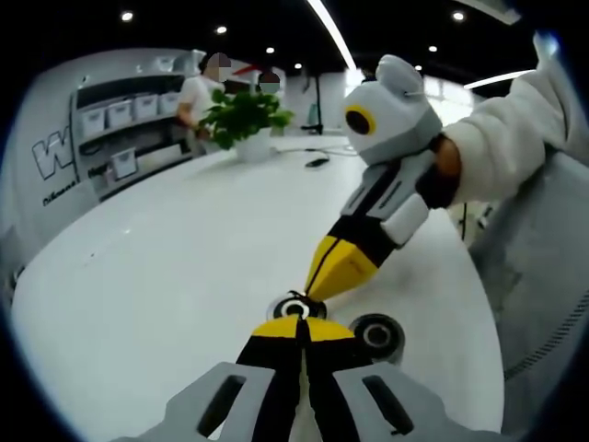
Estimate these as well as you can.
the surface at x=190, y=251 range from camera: 0.228 m
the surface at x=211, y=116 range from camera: 0.571 m
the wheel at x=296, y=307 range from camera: 0.134 m
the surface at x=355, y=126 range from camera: 0.138 m
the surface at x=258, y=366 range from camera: 0.061 m
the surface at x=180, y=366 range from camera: 0.100 m
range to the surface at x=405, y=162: 0.128 m
